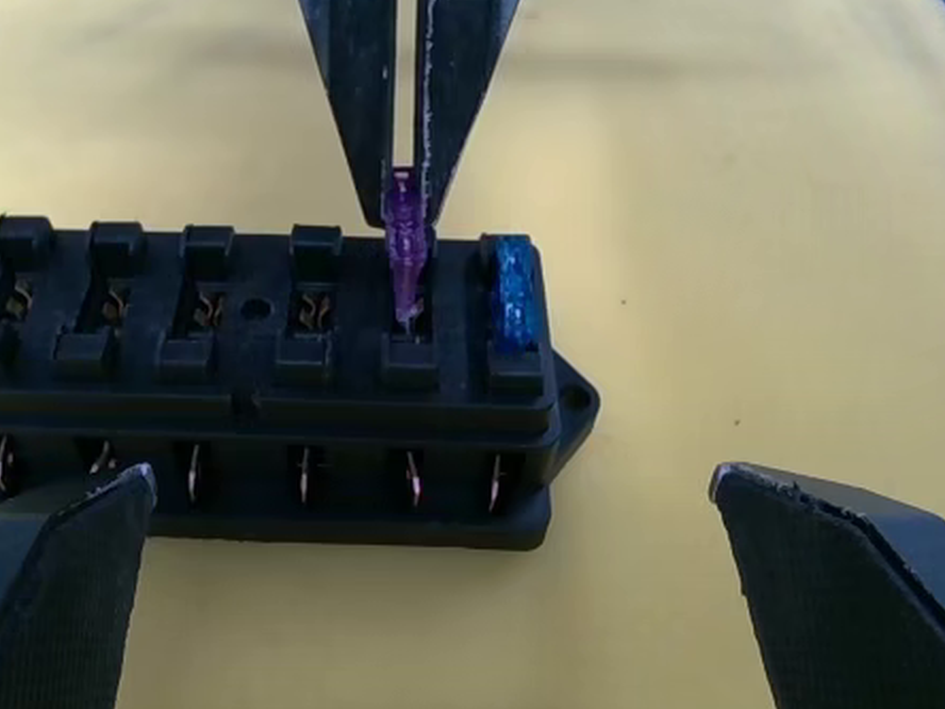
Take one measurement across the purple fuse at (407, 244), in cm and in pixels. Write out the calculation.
True span ~ 2.2 cm
Endpoints: (400, 168), (414, 319)
Span in the image = sqrt((414 - 400)**2 + (319 - 168)**2) = 152 px
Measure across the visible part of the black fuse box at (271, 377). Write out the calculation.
True span ~ 5.0 cm
Endpoints: (266, 540), (276, 236)
Span in the image = sqrt((276 - 266)**2 + (540 - 236)**2) = 304 px
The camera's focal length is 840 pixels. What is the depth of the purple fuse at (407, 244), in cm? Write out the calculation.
Depth = focal length * true span / span in the image = 840 * 2.2 / 152 = 12.2 cm
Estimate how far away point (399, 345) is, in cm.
12.1
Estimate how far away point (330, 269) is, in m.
0.13
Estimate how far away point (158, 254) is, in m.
0.14
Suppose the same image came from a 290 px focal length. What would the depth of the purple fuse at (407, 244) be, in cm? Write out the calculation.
Depth = focal length * true span / span in the image = 290 * 2.2 / 152 = 4.2 cm
